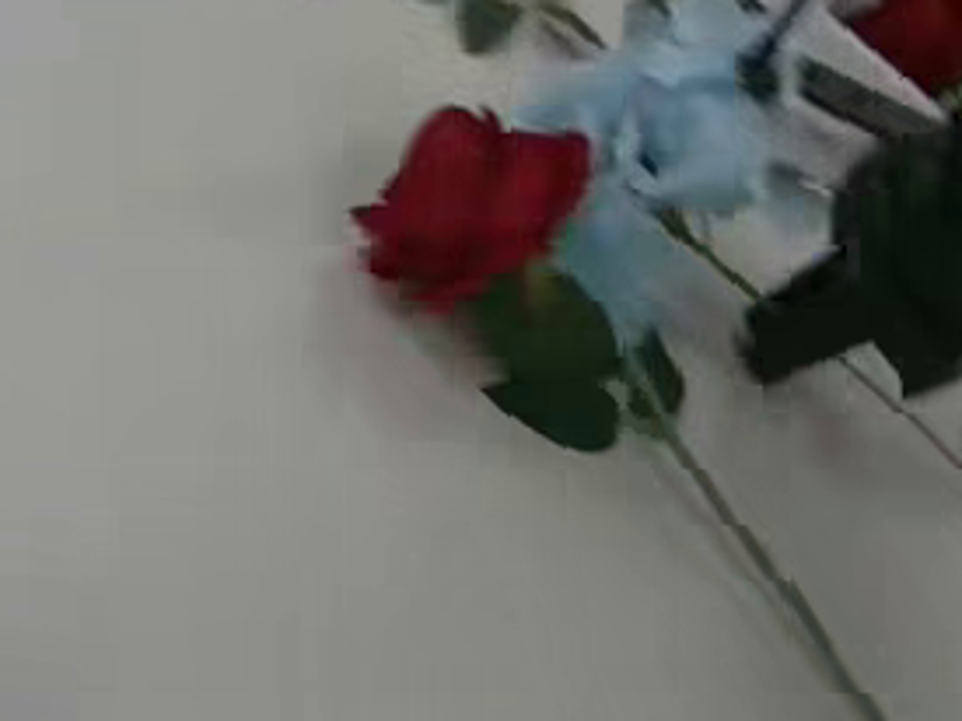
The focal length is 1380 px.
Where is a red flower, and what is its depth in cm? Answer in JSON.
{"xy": [460, 208], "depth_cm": 49.6}
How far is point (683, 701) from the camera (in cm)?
47.2
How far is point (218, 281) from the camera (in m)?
0.510
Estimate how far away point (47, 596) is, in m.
0.402
